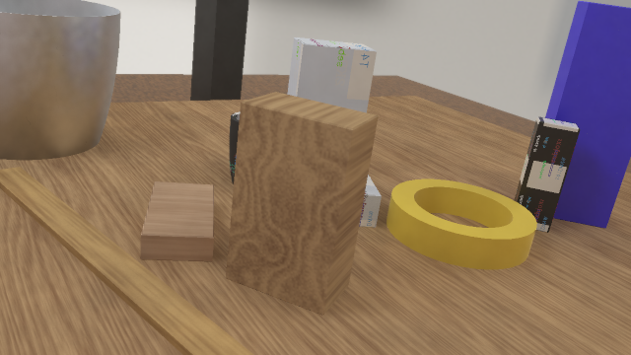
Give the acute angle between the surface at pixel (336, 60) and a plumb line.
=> 0 degrees
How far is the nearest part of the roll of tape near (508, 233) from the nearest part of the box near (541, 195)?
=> 7 mm
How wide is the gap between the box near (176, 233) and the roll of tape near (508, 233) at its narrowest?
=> 134 mm
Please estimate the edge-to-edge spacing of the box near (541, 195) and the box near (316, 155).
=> 195 mm
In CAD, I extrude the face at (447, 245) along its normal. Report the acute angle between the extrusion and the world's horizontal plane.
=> 0 degrees
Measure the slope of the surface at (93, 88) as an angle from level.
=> 82 degrees
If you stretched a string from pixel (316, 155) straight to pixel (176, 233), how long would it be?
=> 113 mm
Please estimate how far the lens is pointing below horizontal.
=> 20 degrees
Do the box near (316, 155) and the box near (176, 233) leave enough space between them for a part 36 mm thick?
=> no
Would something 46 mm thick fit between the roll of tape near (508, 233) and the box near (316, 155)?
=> yes
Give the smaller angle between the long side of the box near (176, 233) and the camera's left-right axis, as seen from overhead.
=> 80 degrees
